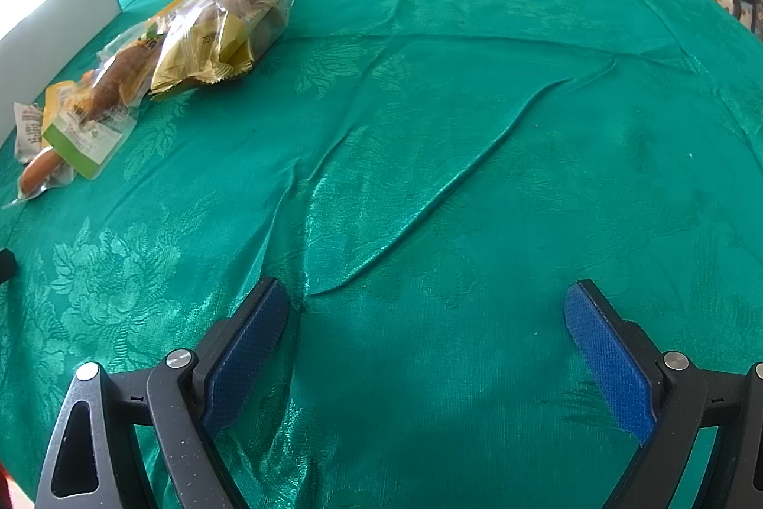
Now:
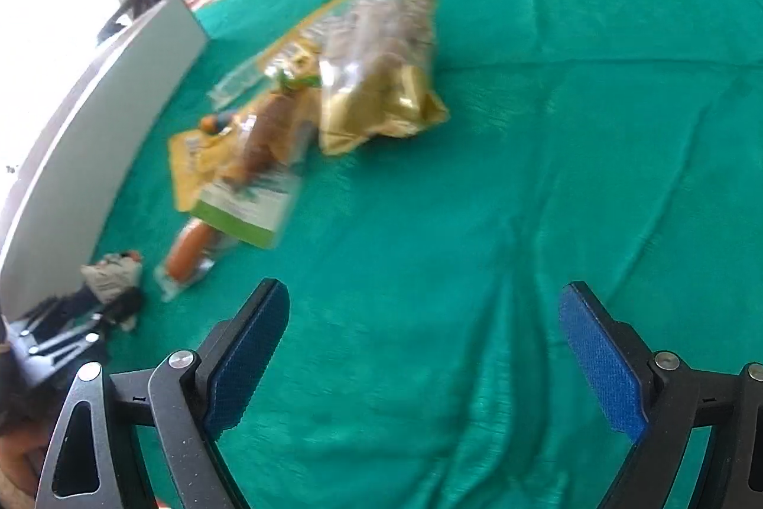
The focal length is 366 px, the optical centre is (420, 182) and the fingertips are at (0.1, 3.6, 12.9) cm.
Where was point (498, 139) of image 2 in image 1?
[315, 95]
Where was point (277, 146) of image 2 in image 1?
[125, 87]
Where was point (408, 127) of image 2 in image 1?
[218, 73]
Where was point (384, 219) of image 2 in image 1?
[187, 159]
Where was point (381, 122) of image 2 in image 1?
[201, 68]
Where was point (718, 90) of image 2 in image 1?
[581, 71]
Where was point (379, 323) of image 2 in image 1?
[153, 255]
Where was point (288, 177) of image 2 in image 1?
[126, 119]
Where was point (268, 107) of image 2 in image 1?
[129, 51]
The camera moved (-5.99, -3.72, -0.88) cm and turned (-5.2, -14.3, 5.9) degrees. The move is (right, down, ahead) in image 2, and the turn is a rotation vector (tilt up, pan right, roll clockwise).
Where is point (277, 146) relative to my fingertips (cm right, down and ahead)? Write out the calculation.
In image 1: (125, 87)
Lens distortion: too large to triangulate
Depth by eye ≈ 22.0 cm
Right of the camera ≈ -9.2 cm
Down from the camera ≈ -2.3 cm
Offset = (right, down, depth) - fingertips = (-9.2, -2.3, 22.0) - (0.1, 3.6, 12.9) = (-9.3, -5.9, 9.1) cm
If I closed now, would that point be between the fingertips? no
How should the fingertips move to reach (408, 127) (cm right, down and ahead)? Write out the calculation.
In image 1: (218, 73)
Lens distortion: too large to triangulate
Depth by eye ≈ 18.3 cm
Right of the camera = (x - centre x) × depth / focal length = (408 - 420) × 18.3 / 366 = -0.6 cm
Down from the camera = (y - centre y) × depth / focal length = (127 - 182) × 18.3 / 366 = -2.8 cm
Offset = (right, down, depth) - fingertips = (-0.6, -2.8, 18.3) - (0.1, 3.6, 12.9) = (-0.7, -6.4, 5.4) cm
If I closed now, would that point be between the fingertips? no
